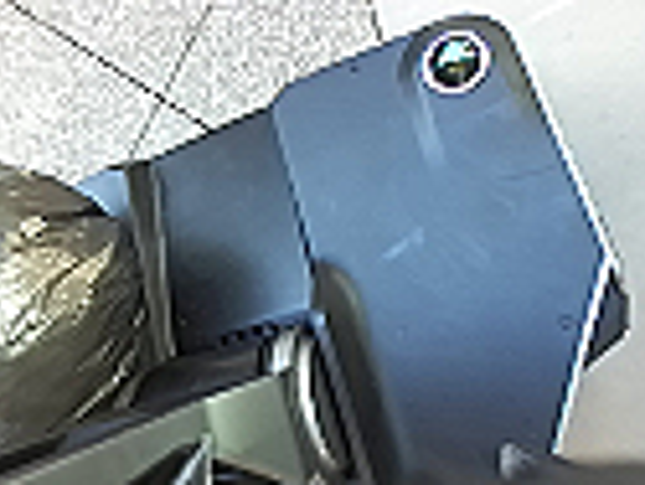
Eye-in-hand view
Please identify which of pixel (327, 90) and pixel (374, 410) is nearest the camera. pixel (374, 410)
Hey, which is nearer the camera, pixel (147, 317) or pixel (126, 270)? pixel (126, 270)
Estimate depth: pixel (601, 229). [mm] 364
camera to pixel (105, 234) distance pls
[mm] 386
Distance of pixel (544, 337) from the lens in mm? 367
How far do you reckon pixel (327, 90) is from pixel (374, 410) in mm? 296
